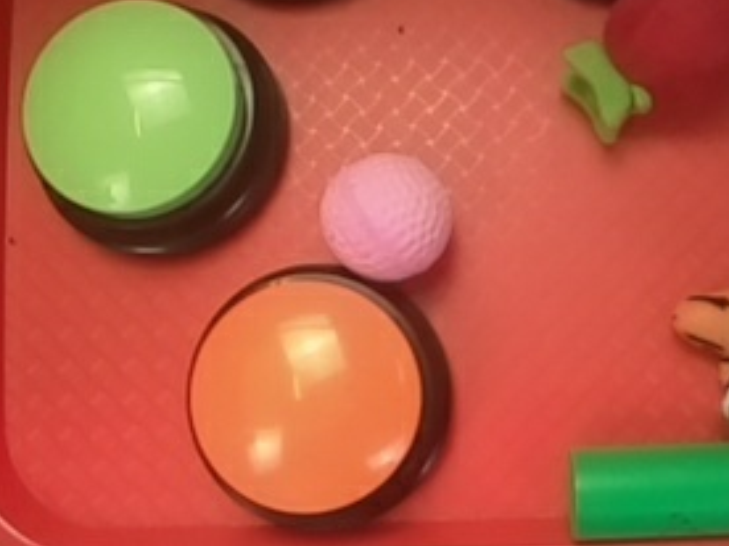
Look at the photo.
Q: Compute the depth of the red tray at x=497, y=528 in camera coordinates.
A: 27.6 cm from the camera.
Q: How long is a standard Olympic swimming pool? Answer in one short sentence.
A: A standard Olympic swimming pool is 50 metres long.
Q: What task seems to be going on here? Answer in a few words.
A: Possibly picking or sorting small objects
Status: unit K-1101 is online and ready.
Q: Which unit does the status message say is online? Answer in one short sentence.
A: The unit that is online is K-1101.
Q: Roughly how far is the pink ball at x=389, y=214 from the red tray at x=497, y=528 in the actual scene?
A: Straight line: 10.7 cm.
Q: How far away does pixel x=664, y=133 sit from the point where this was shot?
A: Pixel x=664, y=133 sits about 29.2 cm away.
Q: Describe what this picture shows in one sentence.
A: A red tray holds a green and an orange domed button with black bases, a dimpled pink ball, a green cylinder, and a few other colourful objects partly in view.
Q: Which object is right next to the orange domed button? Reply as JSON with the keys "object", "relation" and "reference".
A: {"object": "pink ball", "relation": "next to", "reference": "orange domed button"}
